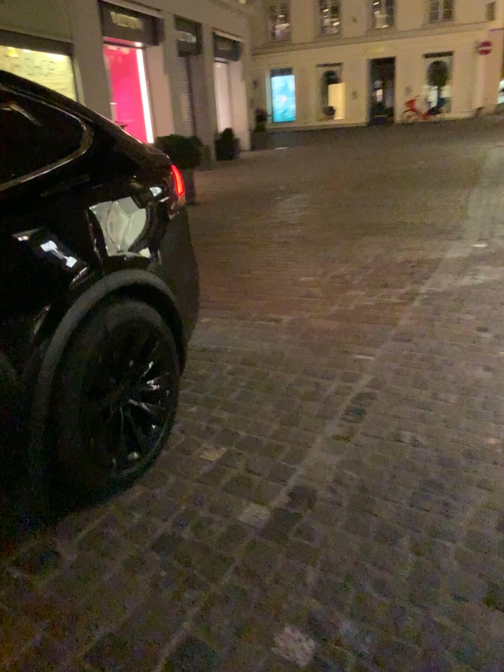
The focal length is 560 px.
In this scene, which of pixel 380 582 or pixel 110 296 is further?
pixel 110 296

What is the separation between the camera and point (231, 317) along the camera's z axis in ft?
12.4

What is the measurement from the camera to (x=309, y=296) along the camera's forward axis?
403cm

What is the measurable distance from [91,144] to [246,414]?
1.33 metres

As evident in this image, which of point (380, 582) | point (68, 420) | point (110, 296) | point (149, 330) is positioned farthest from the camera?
point (149, 330)

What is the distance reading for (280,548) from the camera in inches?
71.3

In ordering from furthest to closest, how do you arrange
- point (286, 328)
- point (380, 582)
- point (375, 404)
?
point (286, 328) → point (375, 404) → point (380, 582)

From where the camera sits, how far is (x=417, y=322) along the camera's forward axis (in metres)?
3.47

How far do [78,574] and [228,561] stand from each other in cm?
47

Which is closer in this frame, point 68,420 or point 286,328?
point 68,420

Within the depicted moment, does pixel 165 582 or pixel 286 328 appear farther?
pixel 286 328

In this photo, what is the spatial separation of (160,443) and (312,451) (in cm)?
63

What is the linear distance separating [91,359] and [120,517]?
600 millimetres

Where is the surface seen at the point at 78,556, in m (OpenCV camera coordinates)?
(-0.56, 0.75, 1.83)

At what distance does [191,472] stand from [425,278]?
275cm

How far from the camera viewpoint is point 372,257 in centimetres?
486

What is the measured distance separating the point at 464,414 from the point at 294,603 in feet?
4.10

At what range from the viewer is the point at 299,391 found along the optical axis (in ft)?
9.09

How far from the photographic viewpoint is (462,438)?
2305 millimetres

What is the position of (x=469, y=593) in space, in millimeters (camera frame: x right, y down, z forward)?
(630, 761, 1608)

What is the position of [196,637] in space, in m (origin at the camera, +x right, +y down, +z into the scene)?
(-0.15, 0.85, 1.54)

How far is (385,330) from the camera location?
3387mm

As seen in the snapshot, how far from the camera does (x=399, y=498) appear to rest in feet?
6.54
